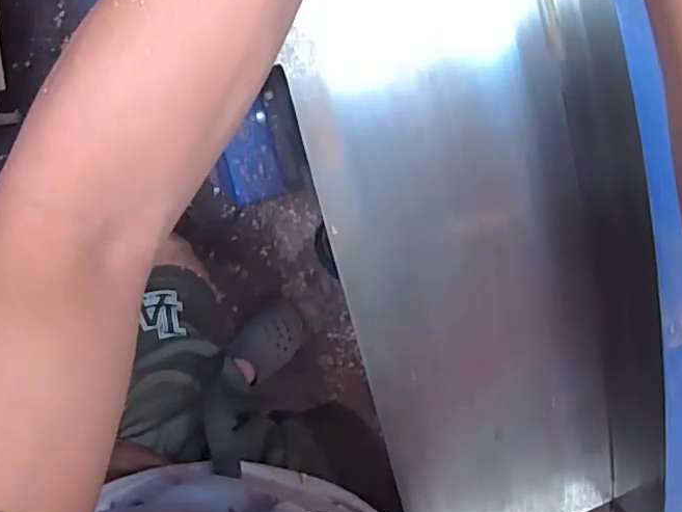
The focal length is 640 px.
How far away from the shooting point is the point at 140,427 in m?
0.554

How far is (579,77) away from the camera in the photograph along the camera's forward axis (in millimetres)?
445

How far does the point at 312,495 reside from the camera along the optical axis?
54.4cm

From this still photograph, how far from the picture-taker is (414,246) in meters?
0.487

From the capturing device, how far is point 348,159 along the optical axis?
464mm

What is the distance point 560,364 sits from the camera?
53.6 centimetres

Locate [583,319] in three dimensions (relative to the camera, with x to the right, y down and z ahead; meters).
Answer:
(0.210, 0.058, 0.526)

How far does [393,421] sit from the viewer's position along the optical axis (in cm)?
52.4

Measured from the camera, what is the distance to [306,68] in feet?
1.451

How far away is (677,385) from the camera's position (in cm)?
43.7
